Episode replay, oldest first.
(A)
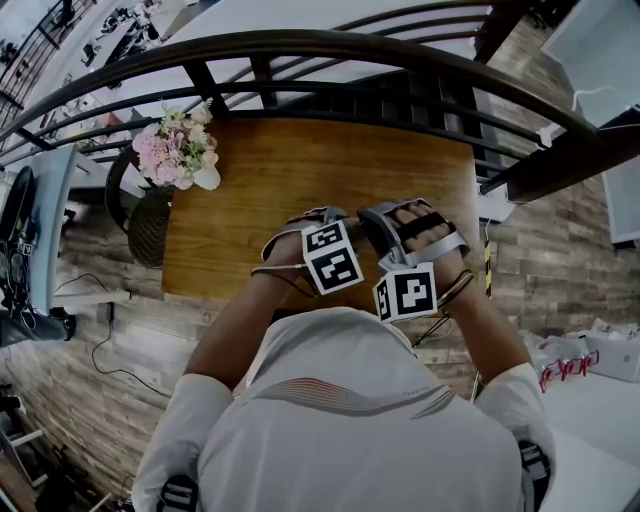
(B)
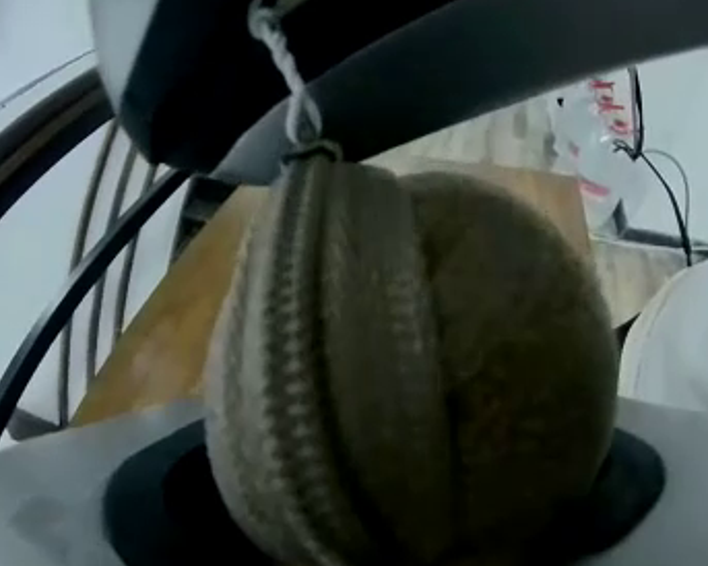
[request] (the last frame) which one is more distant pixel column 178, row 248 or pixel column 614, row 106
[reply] pixel column 178, row 248
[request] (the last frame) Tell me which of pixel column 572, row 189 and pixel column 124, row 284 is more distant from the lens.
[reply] pixel column 124, row 284
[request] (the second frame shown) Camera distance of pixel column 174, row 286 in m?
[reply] 0.44m
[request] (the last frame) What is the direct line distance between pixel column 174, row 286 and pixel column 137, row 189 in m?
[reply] 1.71m
